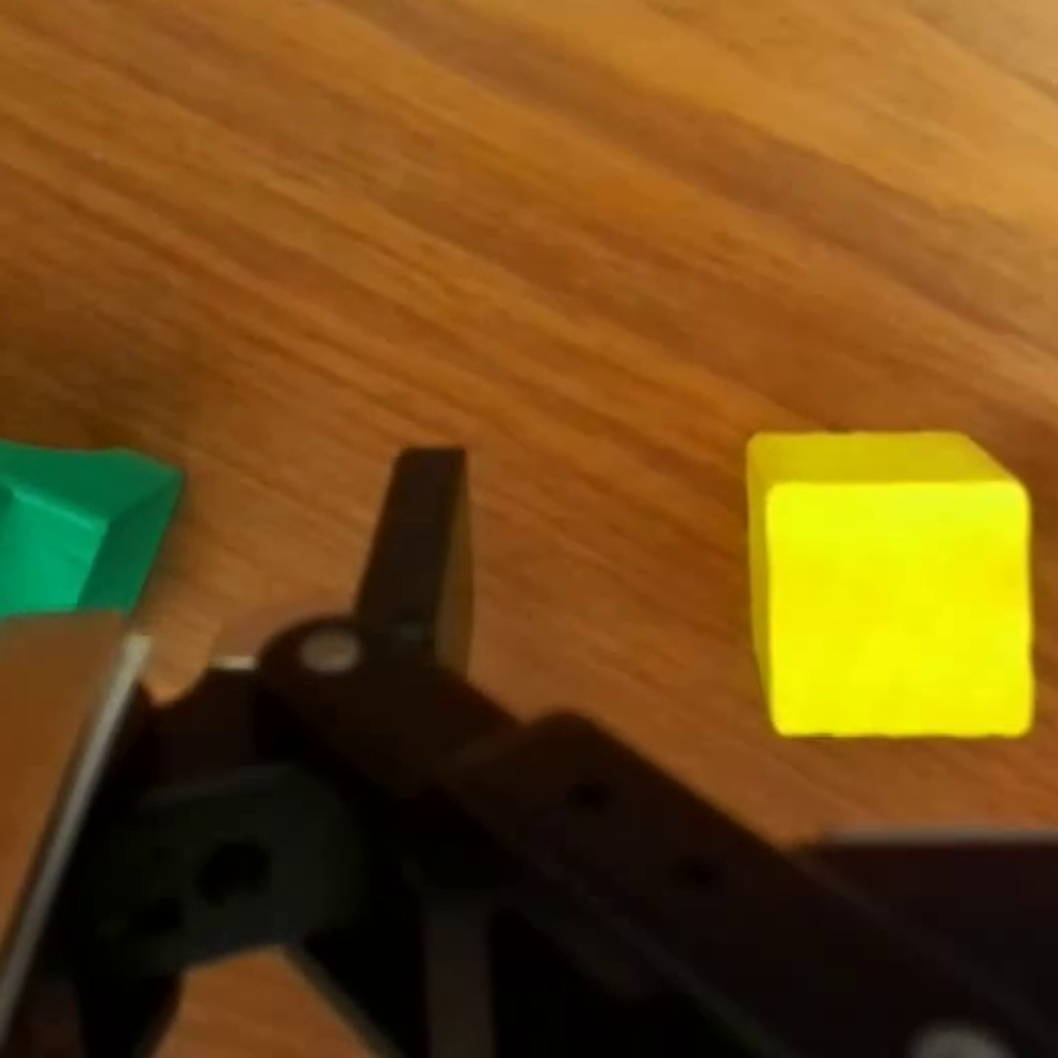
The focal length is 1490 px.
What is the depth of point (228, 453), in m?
0.199
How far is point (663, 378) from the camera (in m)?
0.196
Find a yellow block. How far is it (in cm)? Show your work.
Position in the image: (898, 606)
Edges: (750, 584), (1030, 584)
Size in pixels = 1030 - 750 = 280 px
True size: about 3.1 cm
Distance from the camera = focal length * true size / size in pixels = 1490 * 3.1 / 280 = 16.5 cm
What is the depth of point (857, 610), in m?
0.169
